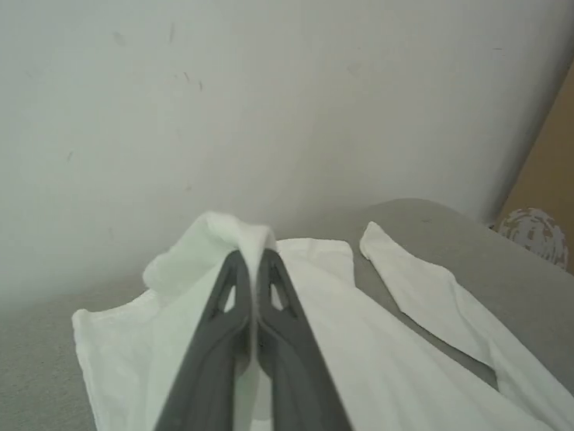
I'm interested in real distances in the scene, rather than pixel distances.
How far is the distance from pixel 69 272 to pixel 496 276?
1.884ft

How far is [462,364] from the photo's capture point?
0.362 meters

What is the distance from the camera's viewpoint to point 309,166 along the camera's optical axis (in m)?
0.676

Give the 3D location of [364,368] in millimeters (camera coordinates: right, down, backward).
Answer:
(67, 134, -339)

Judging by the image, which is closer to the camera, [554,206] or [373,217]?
[373,217]

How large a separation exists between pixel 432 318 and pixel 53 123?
47.3 centimetres

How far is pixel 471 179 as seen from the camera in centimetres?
99.6

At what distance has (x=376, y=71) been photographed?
0.636m

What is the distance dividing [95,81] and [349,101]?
39.3 cm

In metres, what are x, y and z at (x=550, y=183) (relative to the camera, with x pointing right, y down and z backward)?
(0.655, -0.079, -0.967)

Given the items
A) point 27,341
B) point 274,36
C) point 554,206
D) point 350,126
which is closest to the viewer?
point 27,341

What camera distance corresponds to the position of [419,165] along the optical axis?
33.26 inches

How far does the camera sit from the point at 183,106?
0.495 meters

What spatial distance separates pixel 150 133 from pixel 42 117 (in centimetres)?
12.6

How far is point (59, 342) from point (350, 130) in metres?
0.538

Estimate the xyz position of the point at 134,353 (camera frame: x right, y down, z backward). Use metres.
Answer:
(-0.137, 0.124, -0.336)

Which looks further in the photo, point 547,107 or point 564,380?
point 547,107

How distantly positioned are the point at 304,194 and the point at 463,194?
0.533 m

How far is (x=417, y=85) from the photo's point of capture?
0.703 meters

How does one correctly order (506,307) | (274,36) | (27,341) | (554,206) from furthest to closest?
1. (554,206)
2. (274,36)
3. (506,307)
4. (27,341)

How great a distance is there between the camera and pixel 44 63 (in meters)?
0.388

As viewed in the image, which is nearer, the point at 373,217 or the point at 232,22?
the point at 232,22

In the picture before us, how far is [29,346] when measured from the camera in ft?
1.138
